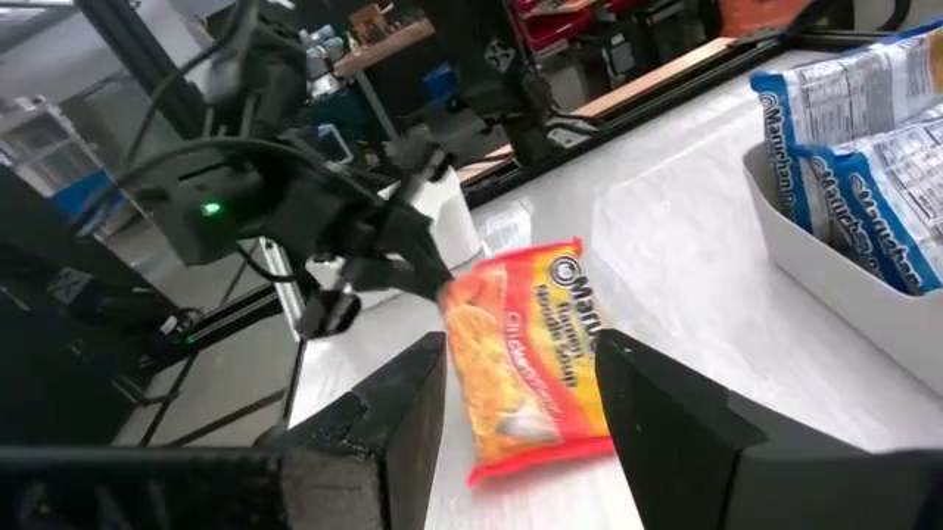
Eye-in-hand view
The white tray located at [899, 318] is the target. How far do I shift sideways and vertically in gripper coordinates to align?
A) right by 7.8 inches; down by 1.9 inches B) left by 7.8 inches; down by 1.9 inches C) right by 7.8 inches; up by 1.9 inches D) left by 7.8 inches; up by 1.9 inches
A)
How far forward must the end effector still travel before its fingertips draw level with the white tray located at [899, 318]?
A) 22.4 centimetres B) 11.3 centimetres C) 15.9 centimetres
B)
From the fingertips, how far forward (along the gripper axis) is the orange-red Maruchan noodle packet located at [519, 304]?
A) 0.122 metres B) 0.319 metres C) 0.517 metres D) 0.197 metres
D)
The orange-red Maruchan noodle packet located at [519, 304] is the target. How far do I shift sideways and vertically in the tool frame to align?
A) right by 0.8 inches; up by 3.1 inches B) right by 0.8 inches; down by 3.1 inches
B)
